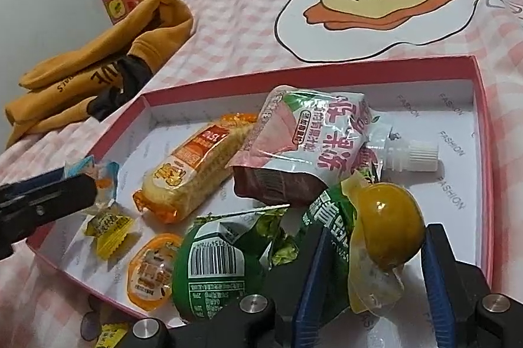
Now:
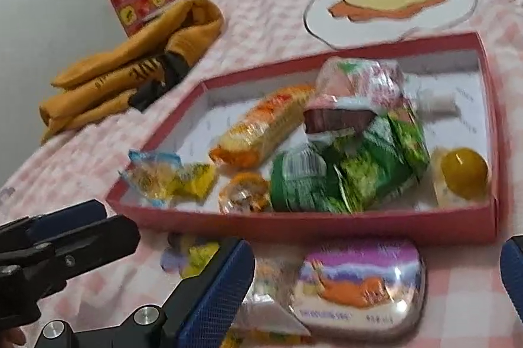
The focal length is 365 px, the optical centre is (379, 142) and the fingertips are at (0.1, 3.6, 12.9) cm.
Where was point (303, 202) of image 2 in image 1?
[210, 311]
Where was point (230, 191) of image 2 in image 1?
[141, 261]
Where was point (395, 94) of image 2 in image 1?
[354, 147]
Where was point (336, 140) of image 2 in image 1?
[260, 220]
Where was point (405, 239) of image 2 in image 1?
out of view
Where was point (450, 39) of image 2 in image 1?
[439, 63]
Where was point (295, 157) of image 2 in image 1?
[203, 247]
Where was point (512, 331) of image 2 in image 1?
out of view
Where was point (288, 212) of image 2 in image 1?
[193, 320]
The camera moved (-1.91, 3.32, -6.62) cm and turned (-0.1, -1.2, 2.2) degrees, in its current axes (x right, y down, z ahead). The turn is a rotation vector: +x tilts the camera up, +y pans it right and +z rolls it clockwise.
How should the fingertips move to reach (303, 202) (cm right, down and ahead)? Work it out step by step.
In image 1: (210, 311)
Lens distortion: too large to triangulate
Depth ≈ 17.9 cm
Right of the camera = (x − centre x) × depth / focal length = (303 − 379) × 17.9 / 365 = -3.7 cm
Down from the camera = (y − centre y) × depth / focal length = (202 − 142) × 17.9 / 365 = 2.9 cm
From the fingertips = (right, down, depth) − fingertips = (-3.7, 2.9, 17.9) − (0.1, 3.6, 12.9) = (-3.8, -0.7, 5.0) cm
Would the fingertips close on that exact spot? no
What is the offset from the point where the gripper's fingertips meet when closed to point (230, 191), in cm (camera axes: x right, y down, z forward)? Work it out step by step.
In image 1: (141, 261)
Lens distortion: too large to triangulate
Depth ≈ 21.4 cm
Right of the camera ≈ -9.4 cm
Down from the camera ≈ 3.1 cm
From the fingertips = (right, down, depth) − fingertips = (-9.4, 3.1, 21.4) − (0.1, 3.6, 12.9) = (-9.5, -0.5, 8.5) cm
Would the fingertips close on that exact spot? no
